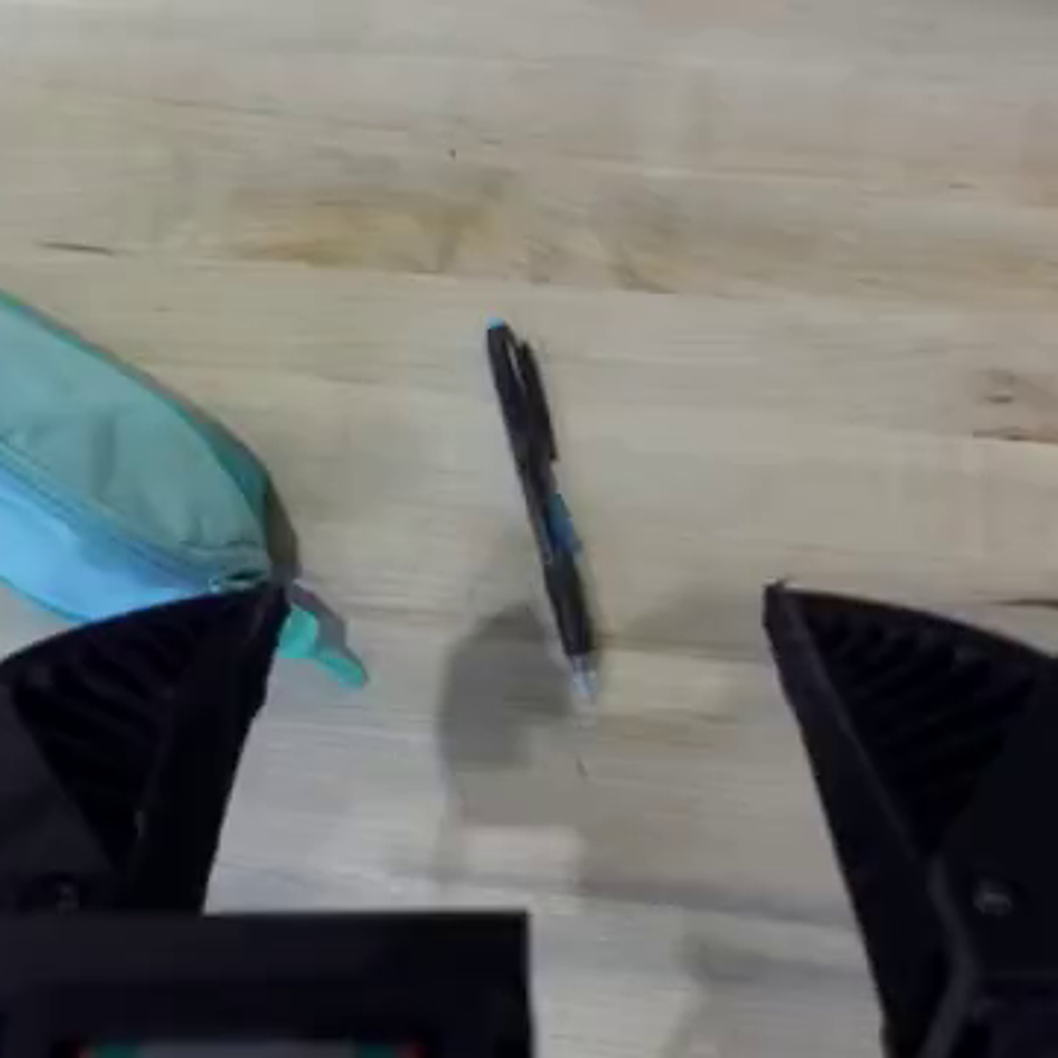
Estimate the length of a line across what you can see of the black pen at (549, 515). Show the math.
Physical span ≈ 14.4 cm
Edge pixels: (504, 324), (592, 696)
Apparent span = √((592 − 504)² + (696 − 324)²) = 382 px
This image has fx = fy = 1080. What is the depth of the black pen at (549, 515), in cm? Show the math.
Distance = focal length × physical span ÷ apparent span = 1080 × 14.4 ÷ 382 = 40.7 cm
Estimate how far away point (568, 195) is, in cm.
42.3
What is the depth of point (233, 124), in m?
0.437
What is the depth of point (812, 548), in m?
0.397
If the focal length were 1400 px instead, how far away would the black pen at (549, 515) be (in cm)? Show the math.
Distance = focal length × physical span ÷ apparent span = 1400 × 14.4 ÷ 382 = 52.8 cm
